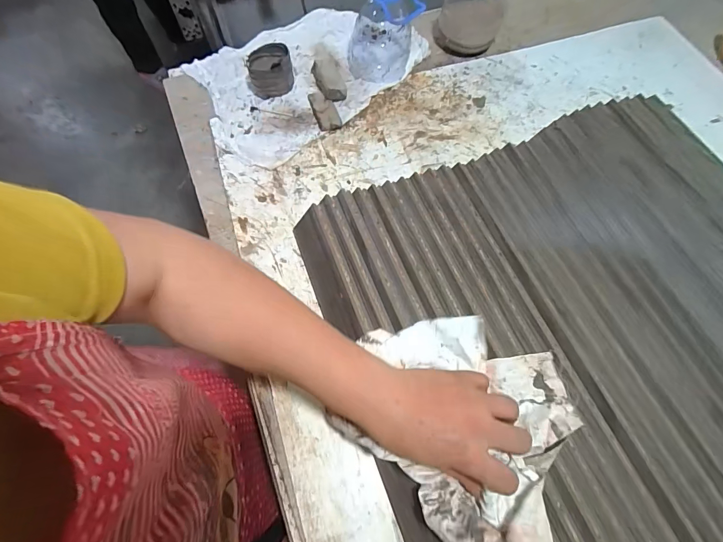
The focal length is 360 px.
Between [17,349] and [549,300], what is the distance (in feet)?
1.396

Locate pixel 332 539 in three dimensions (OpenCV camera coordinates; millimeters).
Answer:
(-26, 246, 334)

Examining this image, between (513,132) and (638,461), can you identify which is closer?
(638,461)

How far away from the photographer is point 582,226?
1.431 ft

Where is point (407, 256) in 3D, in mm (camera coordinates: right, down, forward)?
(52, -16, 409)

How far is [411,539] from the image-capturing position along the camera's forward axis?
1.066ft

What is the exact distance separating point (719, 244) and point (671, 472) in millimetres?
273

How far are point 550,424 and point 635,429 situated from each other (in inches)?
3.78

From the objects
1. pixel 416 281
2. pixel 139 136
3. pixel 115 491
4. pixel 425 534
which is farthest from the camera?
pixel 139 136

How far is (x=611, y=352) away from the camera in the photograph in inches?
14.68

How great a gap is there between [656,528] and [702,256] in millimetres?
301

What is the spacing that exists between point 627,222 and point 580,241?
0.069m

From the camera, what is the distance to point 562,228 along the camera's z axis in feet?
1.425

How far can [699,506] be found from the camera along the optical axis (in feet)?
1.036

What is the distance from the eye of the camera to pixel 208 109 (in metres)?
0.569

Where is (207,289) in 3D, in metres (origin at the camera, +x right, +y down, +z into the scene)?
(-0.109, 0.013, 0.258)

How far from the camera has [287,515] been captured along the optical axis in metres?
0.352

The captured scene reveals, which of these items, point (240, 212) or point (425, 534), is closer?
point (425, 534)

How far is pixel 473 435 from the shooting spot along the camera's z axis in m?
0.273

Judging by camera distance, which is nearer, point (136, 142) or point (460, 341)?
point (460, 341)

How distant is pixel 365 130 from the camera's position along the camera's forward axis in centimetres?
54.6

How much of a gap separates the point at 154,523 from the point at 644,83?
833mm

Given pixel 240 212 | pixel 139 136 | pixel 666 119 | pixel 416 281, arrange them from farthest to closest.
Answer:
1. pixel 139 136
2. pixel 666 119
3. pixel 240 212
4. pixel 416 281
